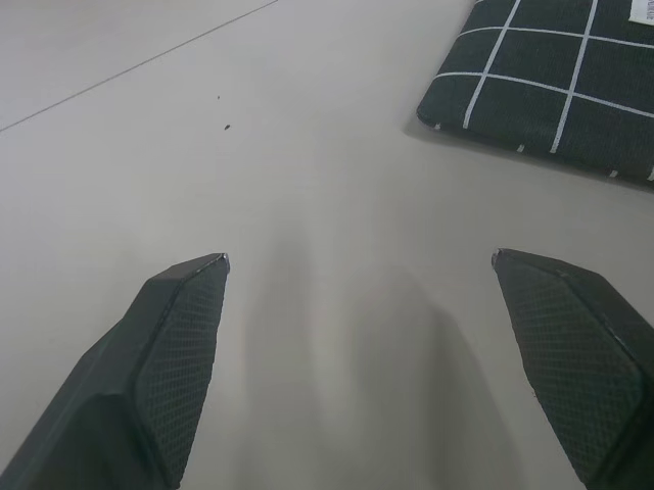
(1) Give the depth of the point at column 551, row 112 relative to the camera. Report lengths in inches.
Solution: 5.8 inches
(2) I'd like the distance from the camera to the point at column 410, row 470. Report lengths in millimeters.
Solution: 99 millimeters
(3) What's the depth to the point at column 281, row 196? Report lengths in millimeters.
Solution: 153 millimeters
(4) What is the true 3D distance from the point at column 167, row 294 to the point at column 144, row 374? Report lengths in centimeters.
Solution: 1.5 centimeters
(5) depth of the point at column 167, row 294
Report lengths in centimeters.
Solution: 7.0 centimeters
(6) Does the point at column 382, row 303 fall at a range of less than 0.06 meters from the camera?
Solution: No
